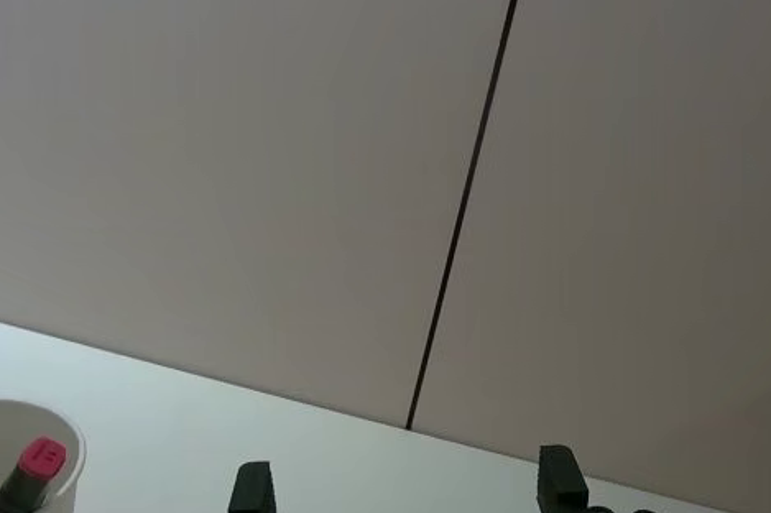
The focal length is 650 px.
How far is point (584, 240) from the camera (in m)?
0.44
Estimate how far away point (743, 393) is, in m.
0.47
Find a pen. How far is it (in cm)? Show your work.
Location: (23, 492)
Endpoints: (6, 480), (42, 503)
Size in pixels = √((42 - 6)² + (503 - 480)²) = 43 px
True size ≈ 1.6 cm
Distance from the camera = focal length · true size / size in pixels = 650 · 1.6 / 43 = 24.2 cm
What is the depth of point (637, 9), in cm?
37.8
